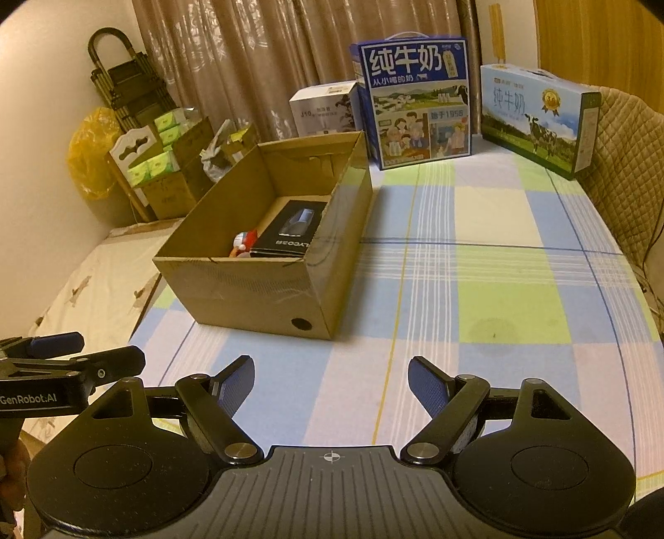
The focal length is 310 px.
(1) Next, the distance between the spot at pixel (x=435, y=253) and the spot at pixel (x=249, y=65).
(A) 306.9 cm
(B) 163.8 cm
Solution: B
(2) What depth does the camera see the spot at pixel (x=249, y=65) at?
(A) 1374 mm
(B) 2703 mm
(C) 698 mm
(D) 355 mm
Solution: A
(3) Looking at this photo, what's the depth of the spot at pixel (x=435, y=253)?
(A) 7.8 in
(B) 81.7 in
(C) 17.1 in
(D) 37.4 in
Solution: C
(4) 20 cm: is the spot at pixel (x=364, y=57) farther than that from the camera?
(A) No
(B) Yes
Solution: B
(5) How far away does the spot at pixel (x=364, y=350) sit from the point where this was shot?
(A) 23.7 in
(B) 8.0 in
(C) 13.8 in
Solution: C
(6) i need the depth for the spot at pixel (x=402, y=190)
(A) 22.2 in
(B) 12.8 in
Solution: A
